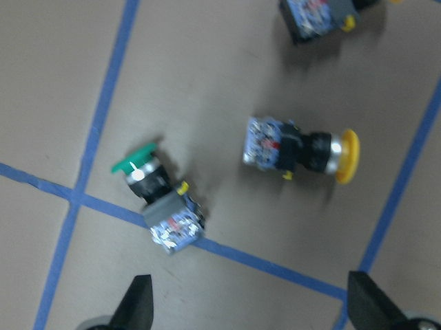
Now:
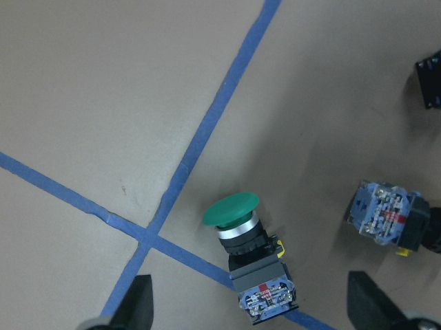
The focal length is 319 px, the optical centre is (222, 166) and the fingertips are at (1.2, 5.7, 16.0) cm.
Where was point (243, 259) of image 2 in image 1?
[151, 200]
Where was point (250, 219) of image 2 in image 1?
[149, 162]
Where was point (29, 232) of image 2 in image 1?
out of view
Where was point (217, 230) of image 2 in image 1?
[125, 177]
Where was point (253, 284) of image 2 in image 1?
[160, 219]
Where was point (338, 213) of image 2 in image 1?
[236, 152]
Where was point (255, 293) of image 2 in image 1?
[165, 227]
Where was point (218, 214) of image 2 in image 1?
[122, 163]
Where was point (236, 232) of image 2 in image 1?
[139, 175]
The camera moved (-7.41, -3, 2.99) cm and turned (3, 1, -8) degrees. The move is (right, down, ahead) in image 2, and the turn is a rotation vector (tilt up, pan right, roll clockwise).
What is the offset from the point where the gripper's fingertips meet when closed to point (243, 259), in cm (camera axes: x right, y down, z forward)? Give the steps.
Same point in image 1: (151, 200)
Lens distortion: small
With the camera's turn undone = (151, 200) rotated by (-3, -1, 8) degrees = (139, 206)
Disparity in x = 139 - 243 = -104 px
Pixels from centre = 139 - 222 = -83 px
Depth = (focal length * move right - pixels from centre * move ahead) / disparity = (319 * (-7.41) - (-83) * 2.99) / (-104) = (-2363.79 - (-248.17)) / (-104) = -2115.62 / (-104) = 20.3 cm
Right of the camera = (x - centre x) * depth / focal length = (243 - 222) * 20.3 / 319 = 1.3 cm
Down from the camera = (y - centre y) * depth / focal length = (259 - 166) * 20.3 / 319 = 5.9 cm
Offset = (right, down, depth) - fingertips = (1.3, 5.9, 20.3) - (1.2, 5.7, 16.0) = (0.1, 0.2, 4.3) cm
Between the fingers? no
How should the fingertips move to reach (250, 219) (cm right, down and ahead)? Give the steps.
Same point in image 1: (149, 162)
Lens distortion: small
With the camera's turn undone = (149, 162) rotated by (-3, -1, 8) degrees = (143, 168)
Disparity in x = 143 - 250 = -107 px
Pixels from centre = 143 - 222 = -79 px
Depth = (focal length * move right - pixels from centre * move ahead) / disparity = (319 * (-7.41) - (-79) * 2.99) / (-107) = (-2363.79 - (-236.21)) / (-107) = -2127.58 / (-107) = 19.9 cm
Right of the camera = (x - centre x) * depth / focal length = (250 - 222) * 19.9 / 319 = 1.7 cm
Down from the camera = (y - centre y) * depth / focal length = (219 - 166) * 19.9 / 319 = 3.3 cm
Offset = (right, down, depth) - fingertips = (1.7, 3.3, 19.9) - (1.2, 5.7, 16.0) = (0.5, -2.4, 3.9) cm
Between the fingers? no
